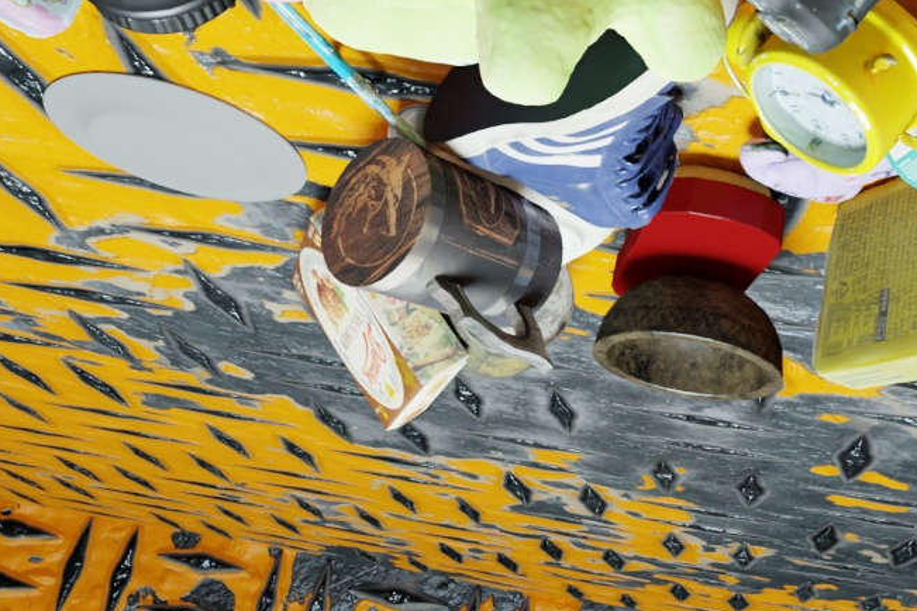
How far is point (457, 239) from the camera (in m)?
0.645
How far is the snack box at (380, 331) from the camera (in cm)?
95.2
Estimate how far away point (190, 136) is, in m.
0.878
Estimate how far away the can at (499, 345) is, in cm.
93.7
